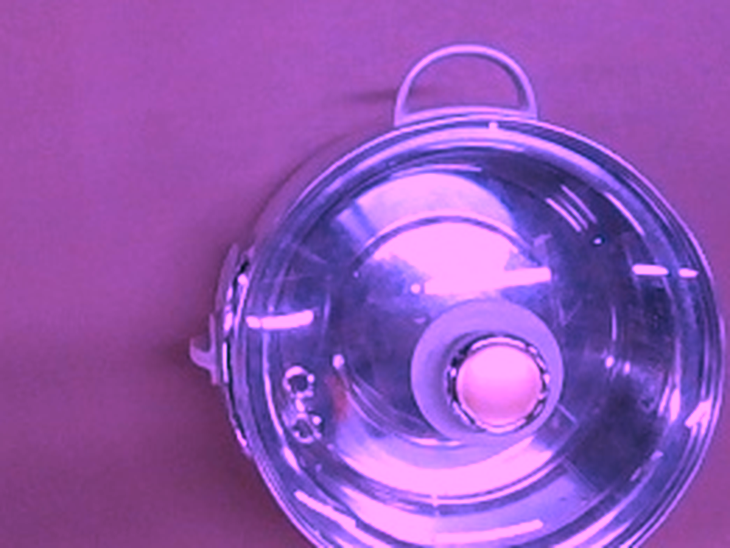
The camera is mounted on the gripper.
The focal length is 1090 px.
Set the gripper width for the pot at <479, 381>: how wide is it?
~10.0in
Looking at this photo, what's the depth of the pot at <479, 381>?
~19.2in
